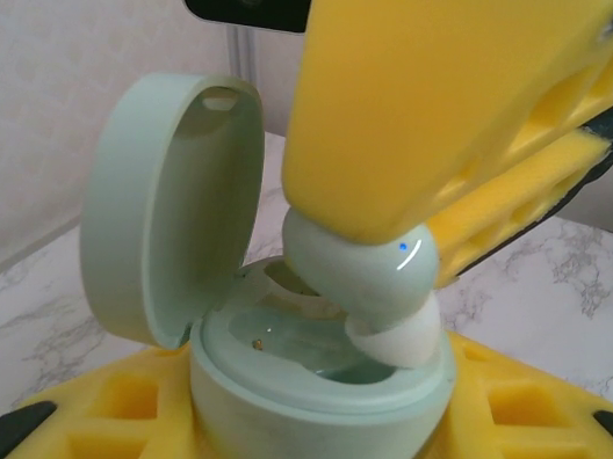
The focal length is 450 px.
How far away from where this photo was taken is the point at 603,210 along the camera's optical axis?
655mm

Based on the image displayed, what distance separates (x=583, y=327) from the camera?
471 mm

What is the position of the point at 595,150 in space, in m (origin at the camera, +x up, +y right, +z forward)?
(0.015, 0.053, 0.081)

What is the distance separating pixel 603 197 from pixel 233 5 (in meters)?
0.687

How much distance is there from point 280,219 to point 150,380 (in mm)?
543

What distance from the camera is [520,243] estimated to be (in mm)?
577

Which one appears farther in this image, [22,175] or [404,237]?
[22,175]

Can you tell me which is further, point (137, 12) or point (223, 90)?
point (137, 12)

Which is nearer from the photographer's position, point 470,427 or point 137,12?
point 470,427

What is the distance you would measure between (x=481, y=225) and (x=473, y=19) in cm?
3.2

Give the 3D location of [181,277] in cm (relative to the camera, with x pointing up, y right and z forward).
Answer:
(-0.8, -2.1, 7.6)

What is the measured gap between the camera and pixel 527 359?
43.9 cm

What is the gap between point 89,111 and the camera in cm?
59.7

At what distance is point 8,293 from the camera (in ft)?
1.640

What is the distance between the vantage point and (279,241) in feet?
1.886

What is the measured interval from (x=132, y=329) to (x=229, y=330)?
0.043 ft

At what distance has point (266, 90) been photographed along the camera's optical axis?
2.781 feet

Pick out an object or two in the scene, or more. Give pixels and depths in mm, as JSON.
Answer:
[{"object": "smooth mint earbud", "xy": [357, 272], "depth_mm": 53}]
